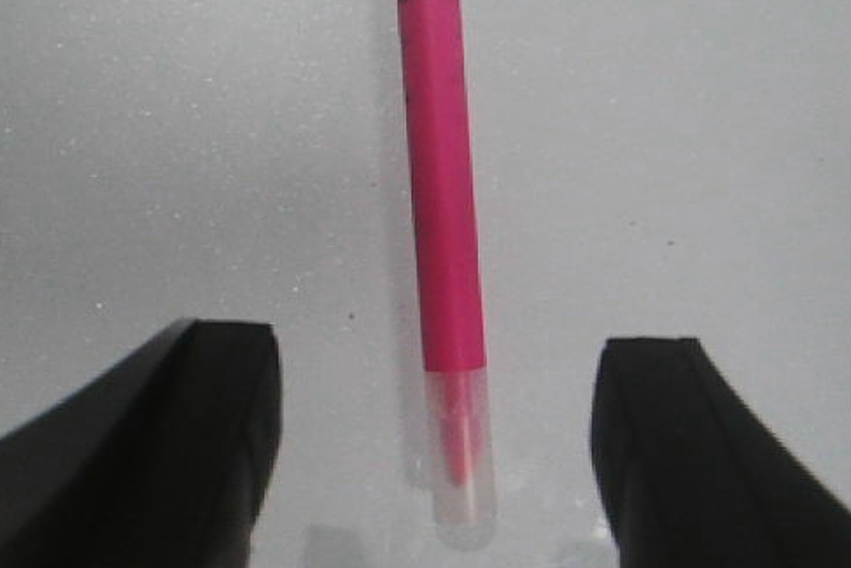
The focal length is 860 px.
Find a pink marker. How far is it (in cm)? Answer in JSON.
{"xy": [440, 170], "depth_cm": 20.7}
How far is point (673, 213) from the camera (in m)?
0.226
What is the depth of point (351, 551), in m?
0.210
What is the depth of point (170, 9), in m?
0.217
